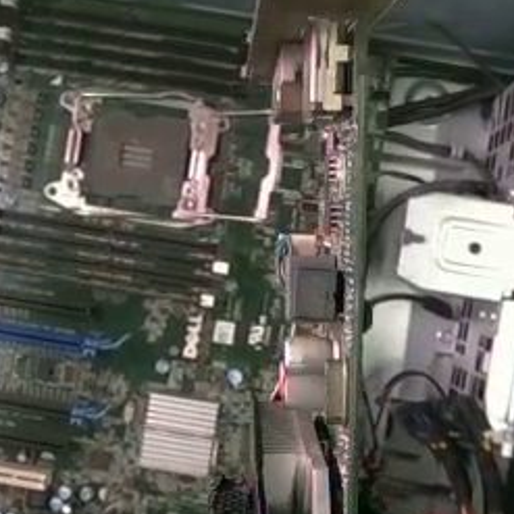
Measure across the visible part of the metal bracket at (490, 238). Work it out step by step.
Actual span ≈ 4.7 cm
Edges: (481, 297), (496, 203)
Apparent span = sqrt((496 - 481)^2 + (297 - 203)^2) = 95 px
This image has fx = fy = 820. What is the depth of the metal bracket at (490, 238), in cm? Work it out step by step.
Depth = focal length * actual span / apparent span = 820 * 4.7 / 95 = 40.6 cm
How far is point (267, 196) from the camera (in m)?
0.481
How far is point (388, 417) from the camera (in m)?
0.436
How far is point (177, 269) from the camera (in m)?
0.488
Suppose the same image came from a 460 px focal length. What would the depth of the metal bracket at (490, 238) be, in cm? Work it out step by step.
Depth = focal length * actual span / apparent span = 460 * 4.7 / 95 = 22.8 cm
